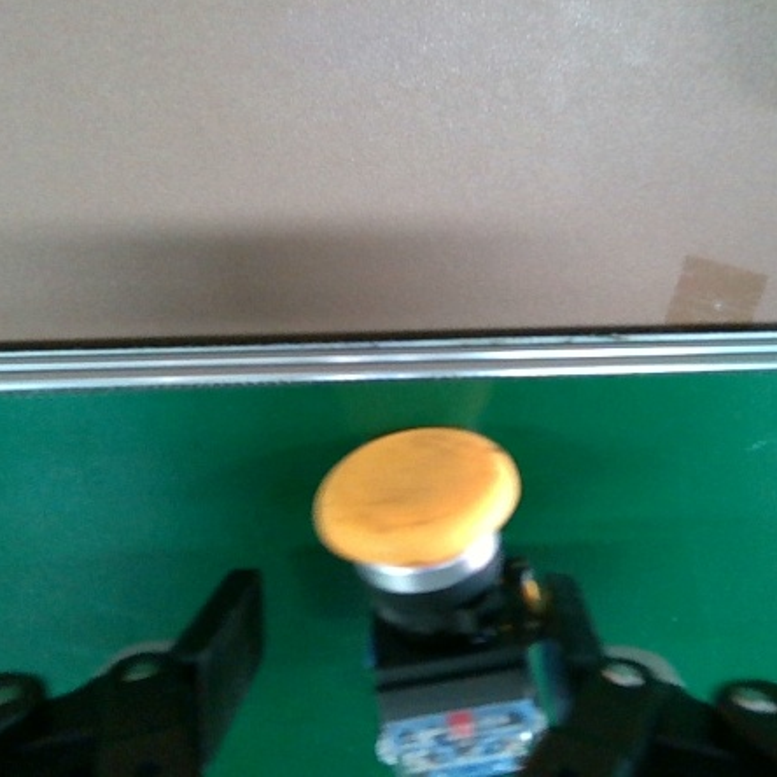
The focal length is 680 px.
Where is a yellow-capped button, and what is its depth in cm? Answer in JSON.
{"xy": [415, 496], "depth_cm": 13.7}
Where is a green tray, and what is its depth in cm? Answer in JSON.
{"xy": [756, 518], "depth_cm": 16.8}
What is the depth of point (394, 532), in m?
0.131
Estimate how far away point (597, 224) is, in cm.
21.2
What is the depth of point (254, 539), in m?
0.162
